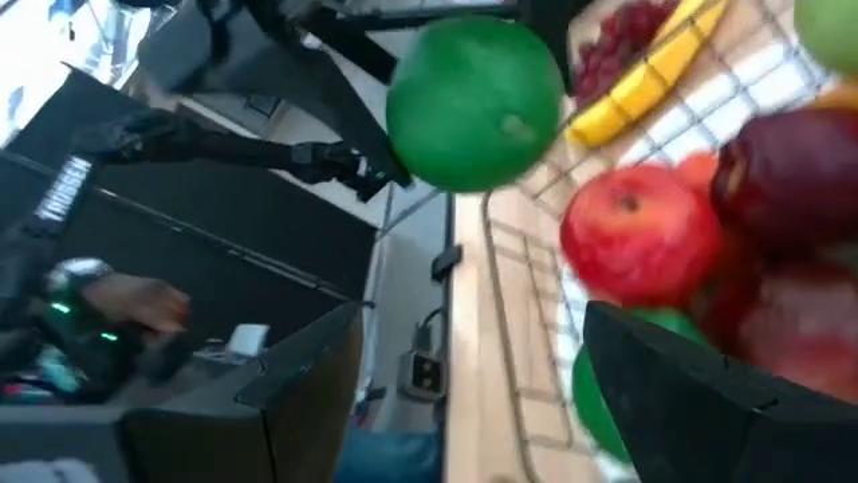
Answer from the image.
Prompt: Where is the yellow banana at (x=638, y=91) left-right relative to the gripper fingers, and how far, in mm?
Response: Just about 172 mm to the right.

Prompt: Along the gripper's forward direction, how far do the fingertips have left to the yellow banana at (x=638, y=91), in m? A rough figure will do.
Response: About 0.31 m.

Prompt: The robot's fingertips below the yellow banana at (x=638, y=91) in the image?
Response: Yes.

